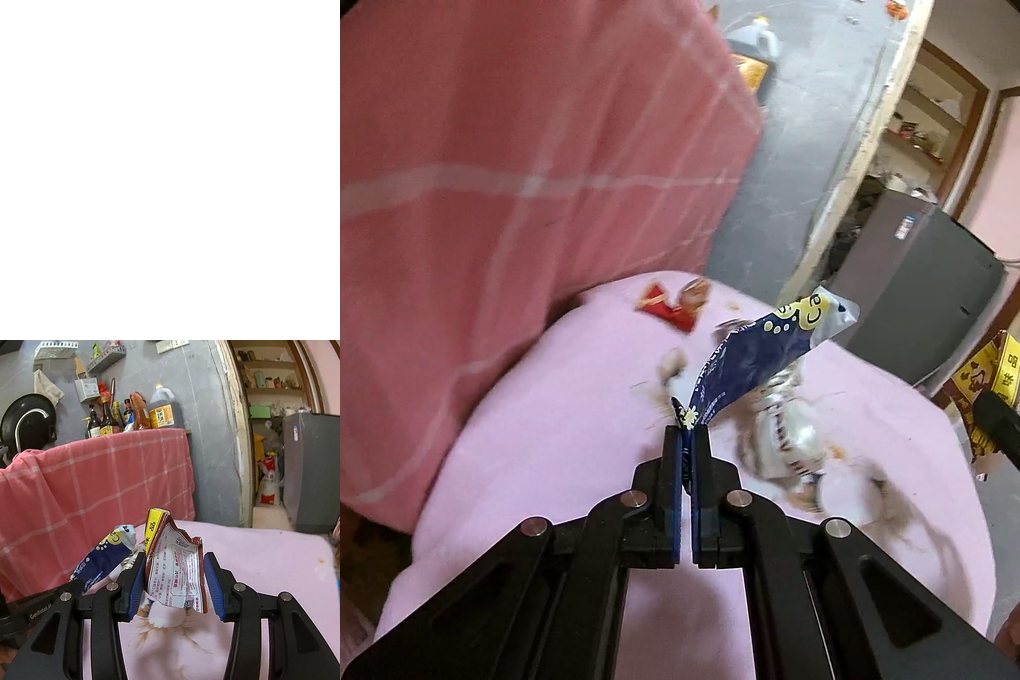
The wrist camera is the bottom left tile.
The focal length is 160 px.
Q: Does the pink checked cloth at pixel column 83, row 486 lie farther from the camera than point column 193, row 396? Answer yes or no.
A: No.
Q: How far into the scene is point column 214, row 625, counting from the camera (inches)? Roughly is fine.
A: The camera sees point column 214, row 625 at a depth of 5 in.
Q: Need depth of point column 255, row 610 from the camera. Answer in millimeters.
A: Along the camera's viewing axis, point column 255, row 610 is 55 mm out.
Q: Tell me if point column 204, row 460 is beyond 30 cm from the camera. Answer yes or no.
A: Yes.
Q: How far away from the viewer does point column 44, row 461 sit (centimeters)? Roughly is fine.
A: From the viewpoint of this photo, point column 44, row 461 is 20 cm away.
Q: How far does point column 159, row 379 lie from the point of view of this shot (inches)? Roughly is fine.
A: Measured from the camera, point column 159, row 379 is 23 in away.
